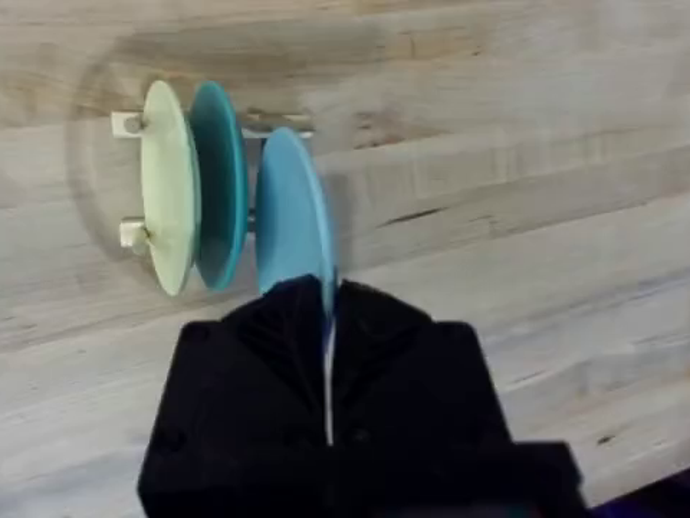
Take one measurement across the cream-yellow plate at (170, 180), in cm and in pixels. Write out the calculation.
True size ≈ 10.6 cm
Opposite edges: (164, 82), (176, 294)
Apparent size = √((176 - 164)² + (294 - 82)²) = 212 px
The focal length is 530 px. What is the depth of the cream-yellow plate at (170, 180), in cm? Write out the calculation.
Depth = focal length × true size / apparent size = 530 × 10.6 / 212 = 26.5 cm
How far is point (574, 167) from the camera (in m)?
0.446
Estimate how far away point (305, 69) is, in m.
0.359
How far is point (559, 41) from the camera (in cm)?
41.6
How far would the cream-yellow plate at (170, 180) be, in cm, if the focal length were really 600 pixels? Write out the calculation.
Depth = focal length × true size / apparent size = 600 × 10.6 / 212 = 30.0 cm
